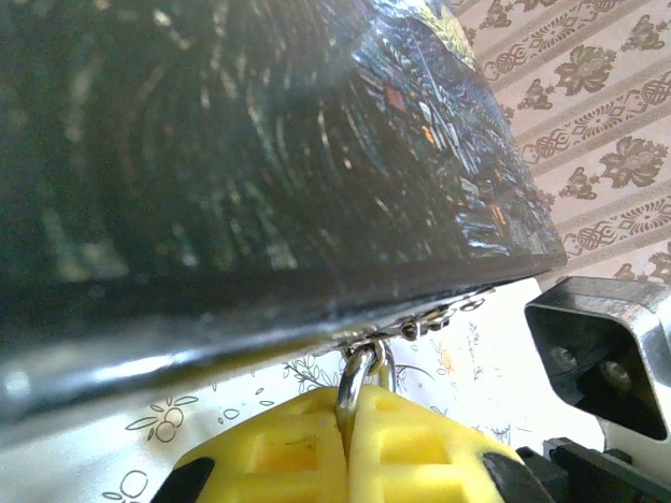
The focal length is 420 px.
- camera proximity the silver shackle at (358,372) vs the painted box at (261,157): The painted box.
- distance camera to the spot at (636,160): 52.6cm.
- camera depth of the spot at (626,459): 15.2cm.
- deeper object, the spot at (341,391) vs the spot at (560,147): The spot at (560,147).
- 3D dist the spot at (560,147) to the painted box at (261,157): 62.8cm.
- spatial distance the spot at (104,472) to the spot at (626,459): 17.2cm.
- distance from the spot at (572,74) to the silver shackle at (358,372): 63.3cm.
